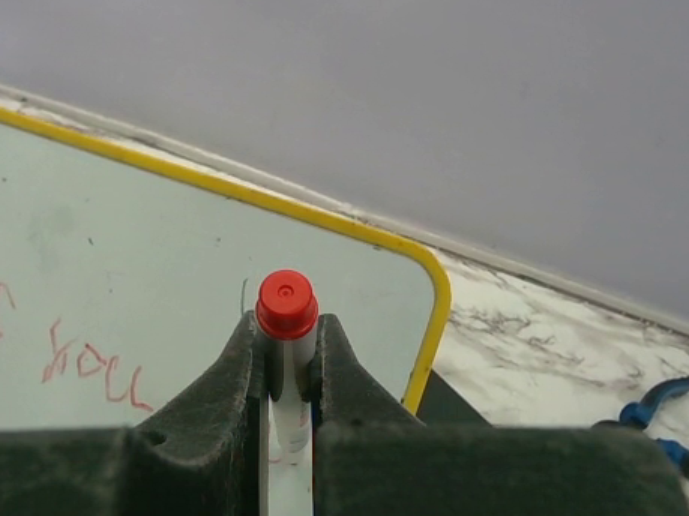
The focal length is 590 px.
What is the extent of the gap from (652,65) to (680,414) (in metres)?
0.31

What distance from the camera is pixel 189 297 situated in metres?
0.21

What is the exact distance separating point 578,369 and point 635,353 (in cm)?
8.2

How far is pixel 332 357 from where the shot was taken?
108mm

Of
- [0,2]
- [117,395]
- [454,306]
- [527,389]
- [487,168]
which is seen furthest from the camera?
[0,2]

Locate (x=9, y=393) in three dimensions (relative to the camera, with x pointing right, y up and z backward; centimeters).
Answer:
(-12.7, -5.2, -21.7)

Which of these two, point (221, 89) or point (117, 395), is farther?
point (221, 89)

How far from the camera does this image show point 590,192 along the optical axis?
604 millimetres

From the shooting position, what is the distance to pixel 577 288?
2.066 feet

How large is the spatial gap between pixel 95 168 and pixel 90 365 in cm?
7.4

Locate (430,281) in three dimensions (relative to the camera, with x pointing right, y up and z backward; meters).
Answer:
(0.030, -0.008, -0.208)

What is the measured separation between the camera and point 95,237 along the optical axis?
217mm

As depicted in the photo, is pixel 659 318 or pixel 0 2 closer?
pixel 659 318

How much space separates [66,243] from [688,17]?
1.764 feet

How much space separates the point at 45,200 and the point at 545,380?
407 millimetres

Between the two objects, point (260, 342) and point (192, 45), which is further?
point (192, 45)

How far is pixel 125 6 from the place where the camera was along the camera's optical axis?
2.082 ft

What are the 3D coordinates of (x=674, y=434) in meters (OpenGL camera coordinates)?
(0.261, -0.140, -0.472)

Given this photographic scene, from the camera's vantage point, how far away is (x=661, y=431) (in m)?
0.47

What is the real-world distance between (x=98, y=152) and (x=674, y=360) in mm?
549

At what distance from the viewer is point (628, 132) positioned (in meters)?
0.57

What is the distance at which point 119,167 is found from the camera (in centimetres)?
21.7

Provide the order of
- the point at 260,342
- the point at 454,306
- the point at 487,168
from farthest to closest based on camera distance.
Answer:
1. the point at 487,168
2. the point at 454,306
3. the point at 260,342
